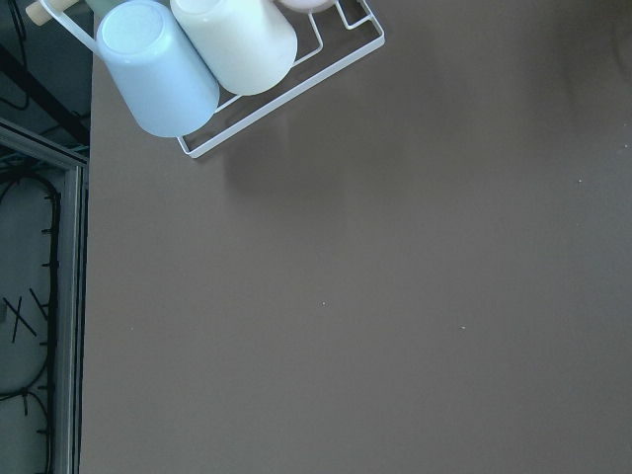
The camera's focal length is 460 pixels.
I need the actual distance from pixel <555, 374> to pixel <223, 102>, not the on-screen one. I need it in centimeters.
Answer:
39.5
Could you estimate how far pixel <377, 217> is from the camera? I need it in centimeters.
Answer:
42.4
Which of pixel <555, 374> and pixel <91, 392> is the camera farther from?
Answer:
pixel <91, 392>
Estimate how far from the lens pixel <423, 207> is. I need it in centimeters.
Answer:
41.7
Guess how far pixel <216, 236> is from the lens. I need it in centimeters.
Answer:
45.0
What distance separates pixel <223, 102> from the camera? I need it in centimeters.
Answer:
46.7
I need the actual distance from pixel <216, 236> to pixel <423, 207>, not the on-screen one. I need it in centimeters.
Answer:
19.9
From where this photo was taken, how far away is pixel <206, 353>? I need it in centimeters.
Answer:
43.4
